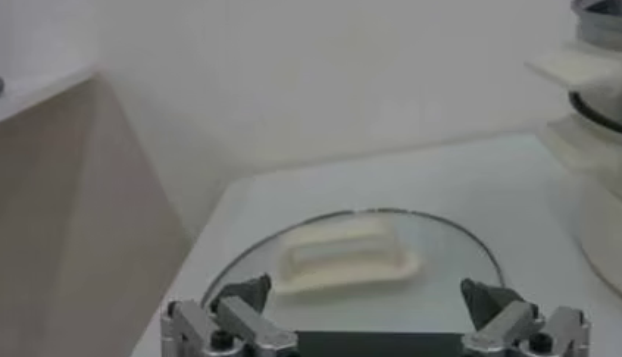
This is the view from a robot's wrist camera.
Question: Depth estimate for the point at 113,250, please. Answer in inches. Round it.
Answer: Around 33 in

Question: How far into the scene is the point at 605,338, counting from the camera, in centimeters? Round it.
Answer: Around 33 cm

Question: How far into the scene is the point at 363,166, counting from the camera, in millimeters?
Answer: Around 665 mm

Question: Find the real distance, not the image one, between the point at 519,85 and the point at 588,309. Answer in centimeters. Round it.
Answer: Around 38 cm

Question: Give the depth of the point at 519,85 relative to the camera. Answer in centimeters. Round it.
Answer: Around 65 cm

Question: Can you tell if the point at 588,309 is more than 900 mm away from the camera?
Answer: No

